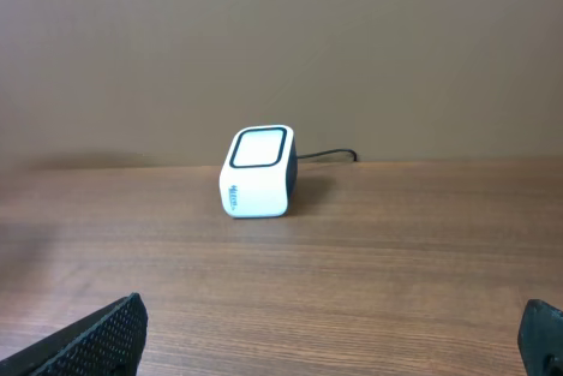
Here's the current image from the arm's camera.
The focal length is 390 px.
Relative to my fingers, the scanner is on my left.
Depth-wise, along the approach, the scanner lies in front of the fingers by 381 mm.
